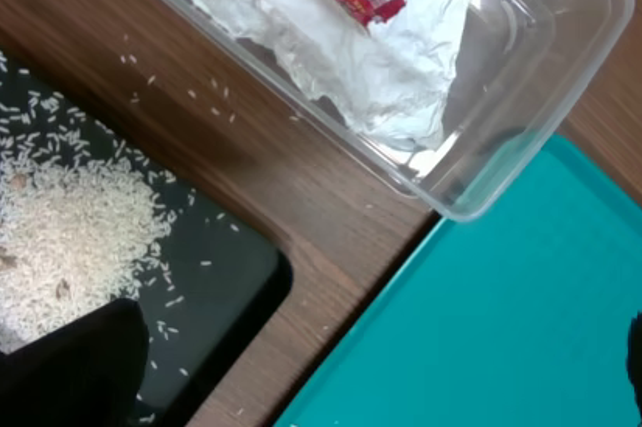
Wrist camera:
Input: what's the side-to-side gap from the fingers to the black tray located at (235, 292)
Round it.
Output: Left by 12 cm
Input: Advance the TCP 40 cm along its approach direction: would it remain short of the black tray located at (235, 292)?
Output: No
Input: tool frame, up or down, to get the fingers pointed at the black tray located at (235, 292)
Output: Down
